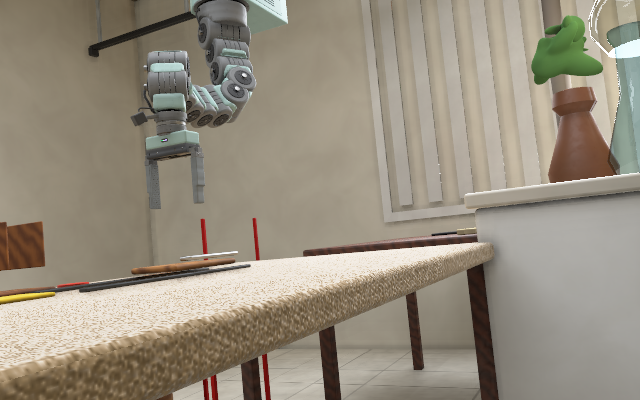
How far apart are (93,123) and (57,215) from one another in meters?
0.805

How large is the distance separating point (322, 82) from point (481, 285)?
8.809 feet

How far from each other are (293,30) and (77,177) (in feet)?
6.346

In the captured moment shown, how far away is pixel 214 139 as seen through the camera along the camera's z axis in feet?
14.564

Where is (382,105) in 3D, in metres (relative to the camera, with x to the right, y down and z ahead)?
(0.427, -0.645, 3.799)

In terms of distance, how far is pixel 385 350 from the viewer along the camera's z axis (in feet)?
12.191

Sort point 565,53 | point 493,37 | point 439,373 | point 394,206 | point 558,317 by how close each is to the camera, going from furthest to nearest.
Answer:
point 394,206, point 493,37, point 439,373, point 565,53, point 558,317

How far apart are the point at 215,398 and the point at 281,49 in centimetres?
279.4

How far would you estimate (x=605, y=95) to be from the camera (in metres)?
3.168

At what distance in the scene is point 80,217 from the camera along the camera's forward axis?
13.447ft

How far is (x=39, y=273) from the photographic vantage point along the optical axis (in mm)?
3751

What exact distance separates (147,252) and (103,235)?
47.4cm

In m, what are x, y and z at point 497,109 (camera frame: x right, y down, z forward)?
(1.101, -0.562, 3.454)

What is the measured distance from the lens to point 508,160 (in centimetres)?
341.8

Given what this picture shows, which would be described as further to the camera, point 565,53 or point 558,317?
point 565,53

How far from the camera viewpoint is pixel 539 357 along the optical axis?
5.018ft

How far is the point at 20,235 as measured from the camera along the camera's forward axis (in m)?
1.130

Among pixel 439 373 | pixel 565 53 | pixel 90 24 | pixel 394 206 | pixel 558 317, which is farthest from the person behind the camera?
pixel 90 24

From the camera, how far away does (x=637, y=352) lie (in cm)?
142.4

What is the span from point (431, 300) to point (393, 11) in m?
1.952

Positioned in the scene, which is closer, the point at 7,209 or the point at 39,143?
the point at 7,209

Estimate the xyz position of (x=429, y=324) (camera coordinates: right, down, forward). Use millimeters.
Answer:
(712, 810, 3620)

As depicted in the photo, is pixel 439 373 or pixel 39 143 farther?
pixel 39 143
